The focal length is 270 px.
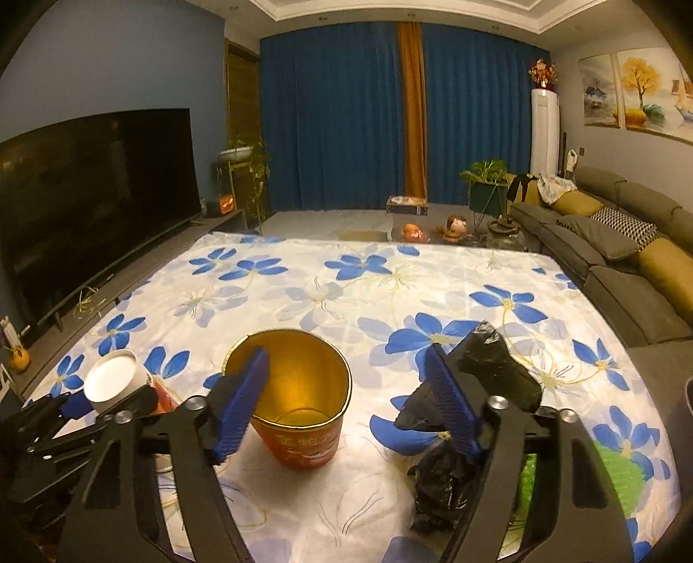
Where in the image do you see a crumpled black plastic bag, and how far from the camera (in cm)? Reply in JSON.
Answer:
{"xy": [497, 372], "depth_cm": 12.6}

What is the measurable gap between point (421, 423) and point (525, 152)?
3.573 m

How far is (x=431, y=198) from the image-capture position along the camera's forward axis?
3.014 meters

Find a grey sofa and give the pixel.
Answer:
[624, 269]

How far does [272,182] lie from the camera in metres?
3.209

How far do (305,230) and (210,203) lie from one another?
1.059 m

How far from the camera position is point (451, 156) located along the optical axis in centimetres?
271.4

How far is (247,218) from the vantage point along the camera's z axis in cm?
218.1

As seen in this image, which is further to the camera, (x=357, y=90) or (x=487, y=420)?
(x=357, y=90)

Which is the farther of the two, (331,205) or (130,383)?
(331,205)

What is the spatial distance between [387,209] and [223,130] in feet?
5.946

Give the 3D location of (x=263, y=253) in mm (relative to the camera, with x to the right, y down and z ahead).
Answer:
(-153, -57, 491)

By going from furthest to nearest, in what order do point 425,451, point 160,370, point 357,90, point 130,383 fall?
point 357,90 > point 160,370 > point 425,451 > point 130,383

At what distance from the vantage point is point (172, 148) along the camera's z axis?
52.89 inches

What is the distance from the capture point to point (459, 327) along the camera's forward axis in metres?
0.283

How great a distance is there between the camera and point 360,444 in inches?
6.78

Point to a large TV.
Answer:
(95, 195)

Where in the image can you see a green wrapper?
(619, 472)

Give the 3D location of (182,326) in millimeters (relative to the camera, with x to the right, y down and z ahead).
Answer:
(-210, 56, 299)

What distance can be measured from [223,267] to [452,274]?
38.7 centimetres

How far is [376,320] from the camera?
0.999 ft
